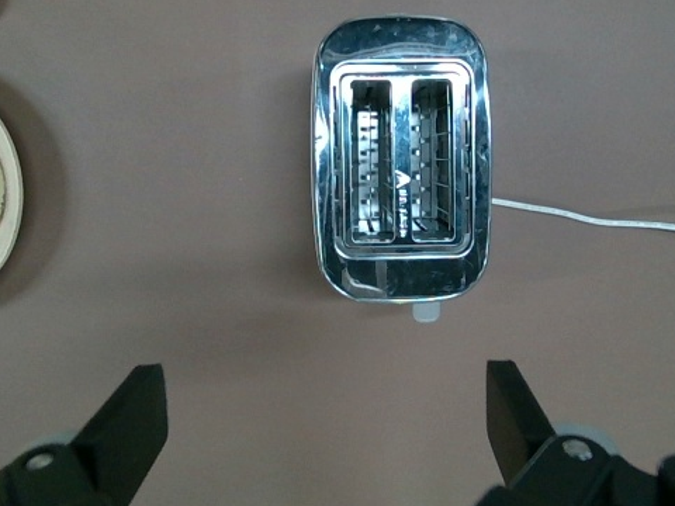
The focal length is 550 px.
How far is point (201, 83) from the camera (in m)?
0.640
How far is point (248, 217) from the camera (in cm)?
64.8
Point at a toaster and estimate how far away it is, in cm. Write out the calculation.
Pixel: (401, 158)
Edges: (401, 17), (401, 301)
Span in the image = 301 - 17 = 284 px
Physical span ≈ 24.4 cm
Depth = focal length * physical span / span in the image = 550 * 24.4 / 284 = 47.3 cm
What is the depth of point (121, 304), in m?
0.649
